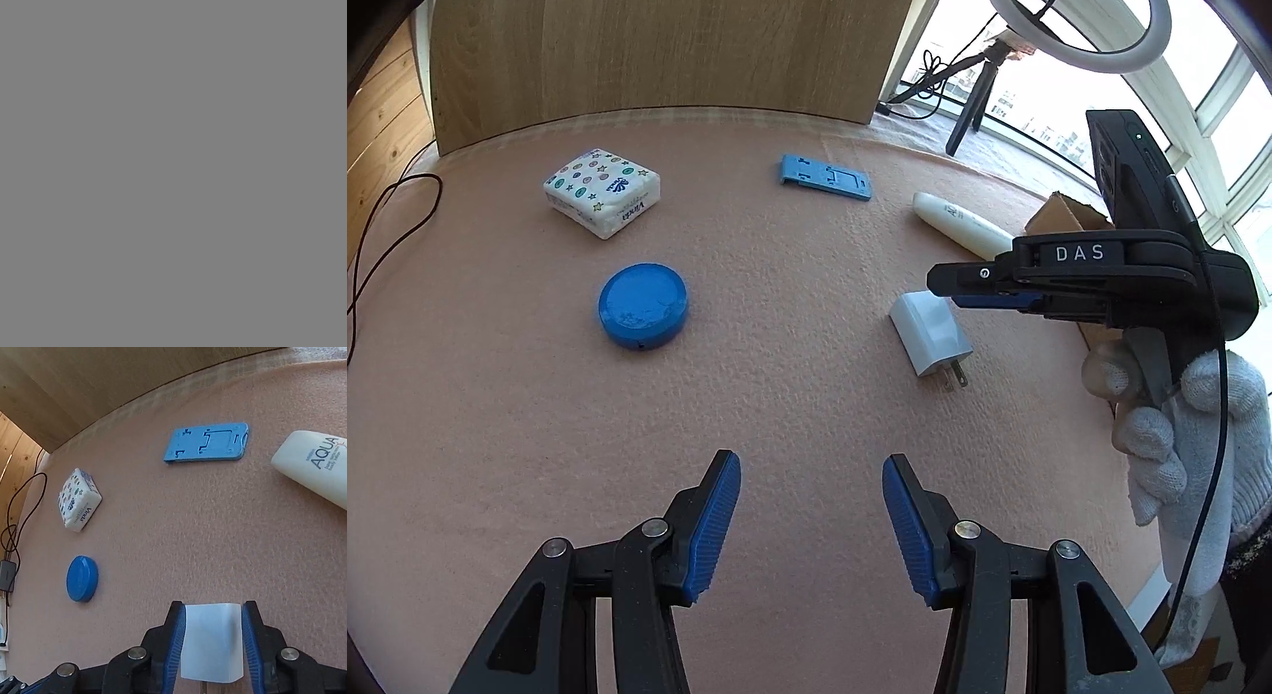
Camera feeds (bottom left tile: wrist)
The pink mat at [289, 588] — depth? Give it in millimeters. 123
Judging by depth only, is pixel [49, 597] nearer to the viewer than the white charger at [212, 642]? nope
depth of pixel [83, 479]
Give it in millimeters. 277
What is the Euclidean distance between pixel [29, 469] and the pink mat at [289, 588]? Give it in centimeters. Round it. 66
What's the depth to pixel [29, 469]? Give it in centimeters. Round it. 56
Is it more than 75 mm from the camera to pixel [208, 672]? yep
